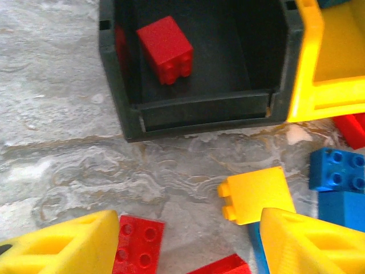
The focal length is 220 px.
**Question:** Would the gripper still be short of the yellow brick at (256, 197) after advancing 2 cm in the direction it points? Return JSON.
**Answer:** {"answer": true}

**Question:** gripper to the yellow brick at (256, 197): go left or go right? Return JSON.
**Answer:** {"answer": "right"}

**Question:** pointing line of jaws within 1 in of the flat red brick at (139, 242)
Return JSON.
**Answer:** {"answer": false}

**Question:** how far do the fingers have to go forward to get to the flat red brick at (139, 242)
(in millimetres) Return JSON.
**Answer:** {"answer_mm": 35}

